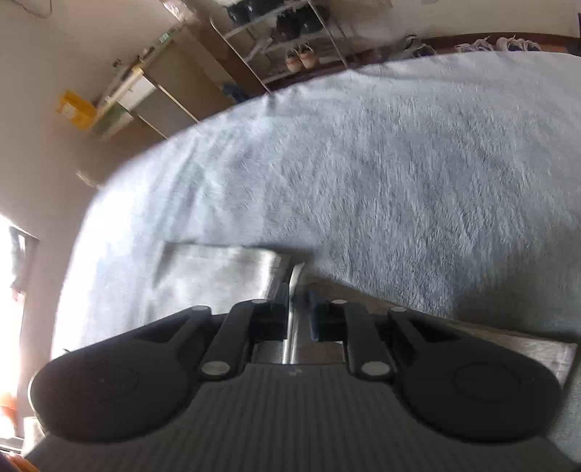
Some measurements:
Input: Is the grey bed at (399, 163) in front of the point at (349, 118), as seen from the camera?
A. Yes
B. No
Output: A
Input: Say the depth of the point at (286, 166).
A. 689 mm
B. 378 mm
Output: B
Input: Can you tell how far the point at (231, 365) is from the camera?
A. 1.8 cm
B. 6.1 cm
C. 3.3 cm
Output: B
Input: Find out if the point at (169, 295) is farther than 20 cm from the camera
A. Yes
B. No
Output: A
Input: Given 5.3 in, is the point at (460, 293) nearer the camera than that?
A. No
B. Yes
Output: A
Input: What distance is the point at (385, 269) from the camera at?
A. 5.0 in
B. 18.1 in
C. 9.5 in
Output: C
